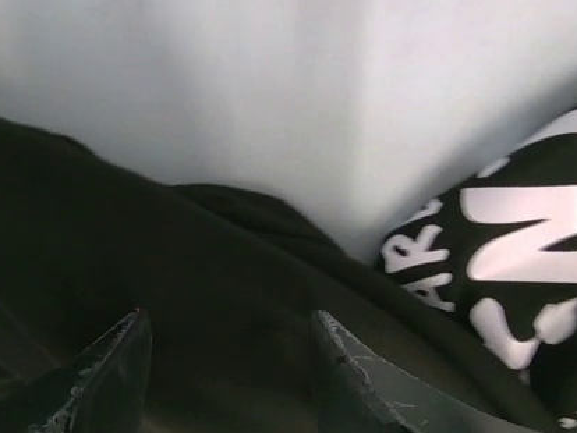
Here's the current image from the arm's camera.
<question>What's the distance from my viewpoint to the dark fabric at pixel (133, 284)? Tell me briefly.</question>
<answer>Looking through the camera, the dark fabric at pixel (133, 284) is about 0.150 m away.</answer>
